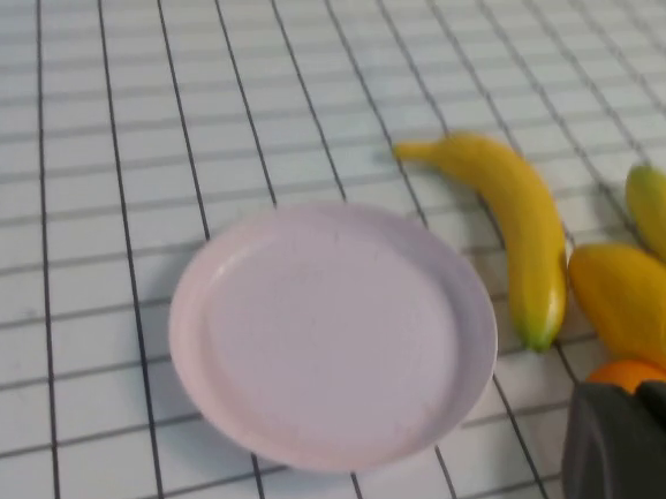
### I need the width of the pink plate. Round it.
0.18 metres

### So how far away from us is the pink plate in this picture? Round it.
0.41 metres

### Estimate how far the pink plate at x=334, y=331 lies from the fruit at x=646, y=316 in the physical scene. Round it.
0.17 metres

